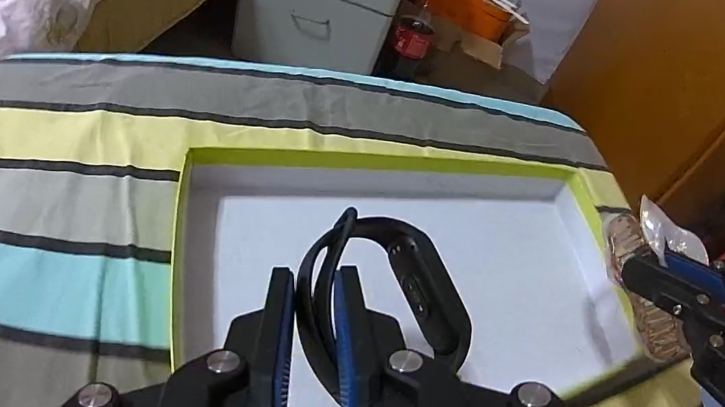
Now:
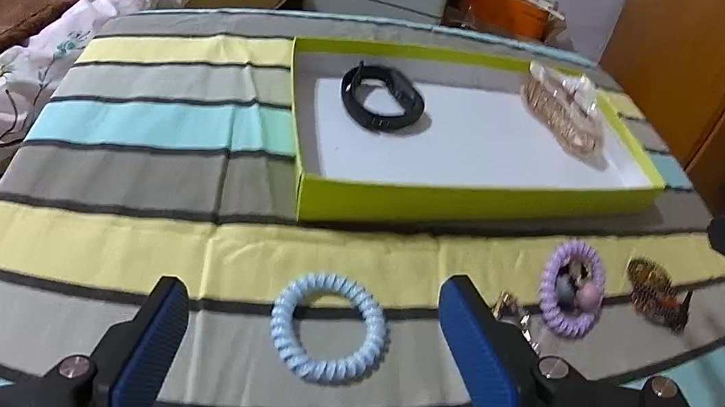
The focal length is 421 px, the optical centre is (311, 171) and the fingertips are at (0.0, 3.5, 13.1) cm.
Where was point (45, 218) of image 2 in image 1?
out of view
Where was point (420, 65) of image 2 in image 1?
[360, 174]
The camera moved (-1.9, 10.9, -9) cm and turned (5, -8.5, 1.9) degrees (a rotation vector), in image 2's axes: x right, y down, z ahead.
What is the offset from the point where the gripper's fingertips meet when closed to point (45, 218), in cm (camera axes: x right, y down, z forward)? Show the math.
Match in image 1: out of view, so can't triangulate
Depth by eye ≈ 20.6 cm
Right of the camera ≈ -15.3 cm
Down from the camera ≈ 2.7 cm
Offset = (right, down, depth) - fingertips = (-15.3, 2.7, 20.6) - (0.0, 3.5, 13.1) = (-15.3, -0.8, 7.5) cm
Between the fingers? no
